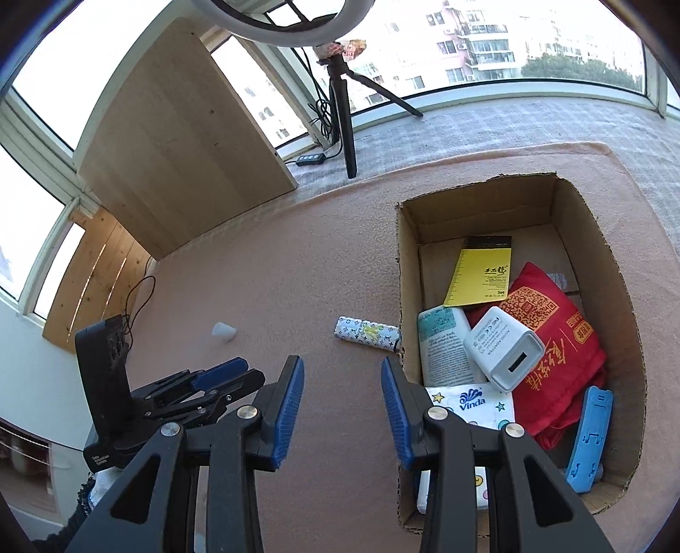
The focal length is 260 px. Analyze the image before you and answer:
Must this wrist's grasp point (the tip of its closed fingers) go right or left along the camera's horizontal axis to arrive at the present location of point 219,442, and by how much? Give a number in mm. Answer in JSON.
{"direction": "left", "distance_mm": 36}

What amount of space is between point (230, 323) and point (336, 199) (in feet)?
0.785

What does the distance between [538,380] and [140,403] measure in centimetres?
30.4

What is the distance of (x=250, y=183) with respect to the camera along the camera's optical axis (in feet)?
1.427

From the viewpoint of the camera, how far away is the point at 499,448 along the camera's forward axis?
61mm

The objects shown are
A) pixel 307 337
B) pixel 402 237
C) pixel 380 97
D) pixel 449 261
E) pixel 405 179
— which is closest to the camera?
pixel 402 237

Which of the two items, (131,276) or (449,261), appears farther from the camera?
(131,276)

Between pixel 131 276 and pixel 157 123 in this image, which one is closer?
pixel 157 123

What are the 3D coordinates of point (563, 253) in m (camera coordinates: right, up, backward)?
(0.211, 0.040, -0.181)

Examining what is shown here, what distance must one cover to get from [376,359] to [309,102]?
17.50 inches

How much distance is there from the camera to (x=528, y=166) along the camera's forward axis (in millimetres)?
241

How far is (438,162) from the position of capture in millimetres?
307

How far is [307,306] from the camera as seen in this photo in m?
0.303

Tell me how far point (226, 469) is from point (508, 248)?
0.810ft

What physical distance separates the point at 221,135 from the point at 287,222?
0.667 ft

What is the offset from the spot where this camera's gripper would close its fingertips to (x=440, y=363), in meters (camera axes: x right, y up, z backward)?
(0.068, -0.010, -0.041)

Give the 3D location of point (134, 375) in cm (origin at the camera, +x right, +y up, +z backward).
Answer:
(-49.6, -19.1, -46.6)

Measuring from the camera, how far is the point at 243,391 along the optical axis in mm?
198

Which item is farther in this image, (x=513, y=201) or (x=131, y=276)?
(x=131, y=276)

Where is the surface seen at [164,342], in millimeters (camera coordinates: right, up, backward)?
(-360, -95, -441)

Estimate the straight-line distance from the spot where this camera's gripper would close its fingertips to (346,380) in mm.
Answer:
121

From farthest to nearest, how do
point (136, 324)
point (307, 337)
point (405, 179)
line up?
1. point (136, 324)
2. point (405, 179)
3. point (307, 337)

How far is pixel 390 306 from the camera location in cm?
25.5

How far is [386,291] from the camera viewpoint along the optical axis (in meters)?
0.264

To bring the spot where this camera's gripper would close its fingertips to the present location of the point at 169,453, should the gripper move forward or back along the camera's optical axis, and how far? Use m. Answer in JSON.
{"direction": "back", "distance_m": 0.076}

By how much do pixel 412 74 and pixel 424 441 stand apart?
1.819 feet

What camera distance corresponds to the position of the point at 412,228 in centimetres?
24.1
